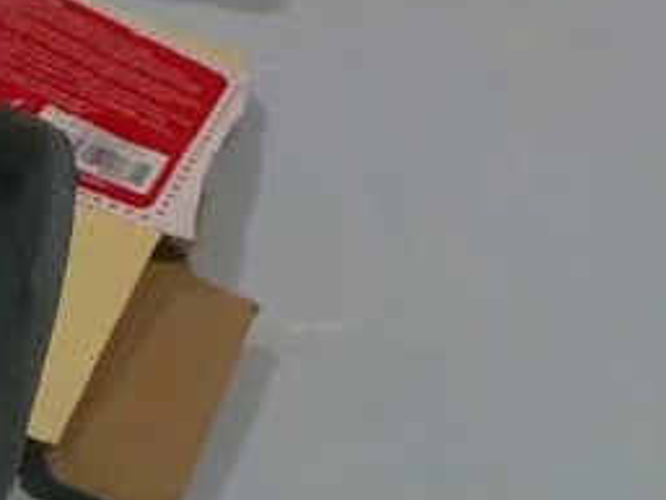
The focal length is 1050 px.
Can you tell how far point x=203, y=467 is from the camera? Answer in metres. 0.222 m, roughly.
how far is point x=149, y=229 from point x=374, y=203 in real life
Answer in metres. 0.083 m or so.
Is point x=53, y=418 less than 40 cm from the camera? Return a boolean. true
